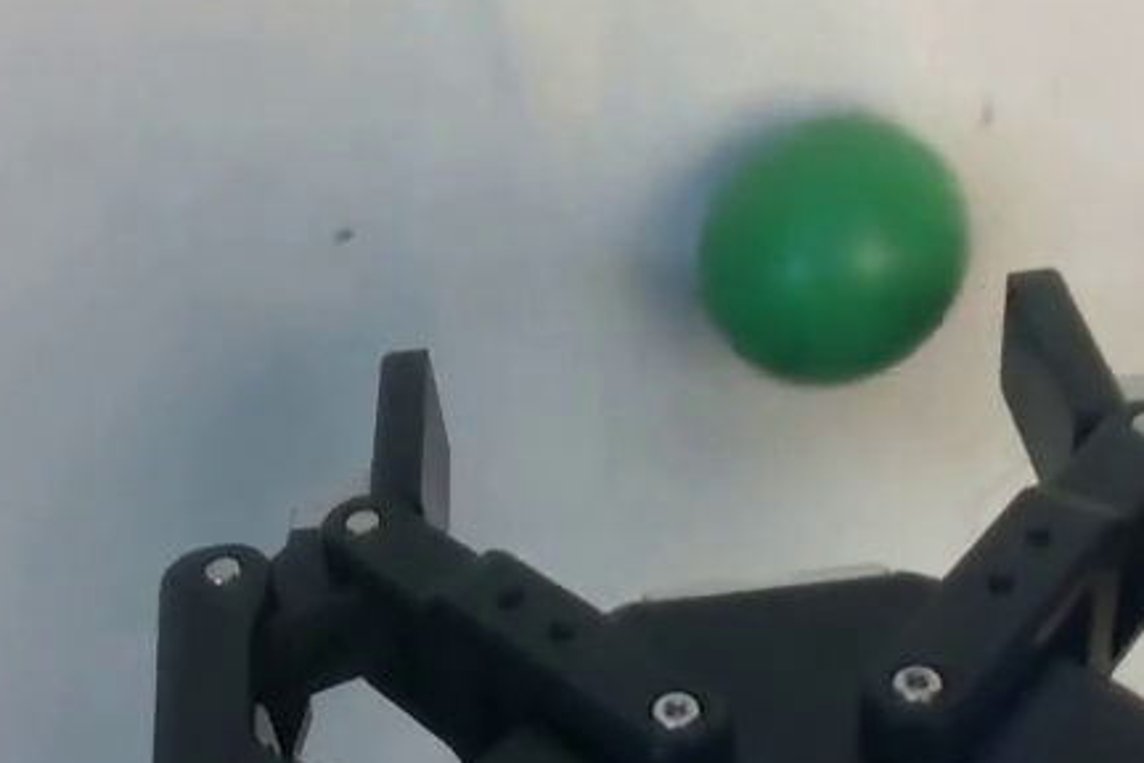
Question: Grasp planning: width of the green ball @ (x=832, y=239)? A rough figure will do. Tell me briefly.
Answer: The green ball @ (x=832, y=239) has a width of 4 centimeters.

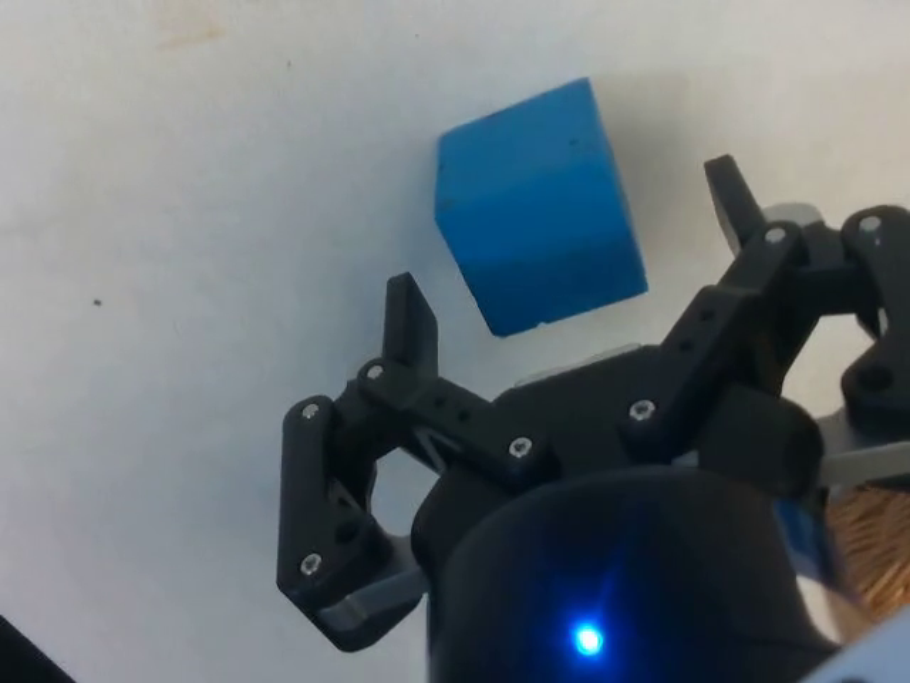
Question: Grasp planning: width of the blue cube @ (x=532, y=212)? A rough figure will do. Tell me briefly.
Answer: The blue cube @ (x=532, y=212) has a width of 5 centimeters.

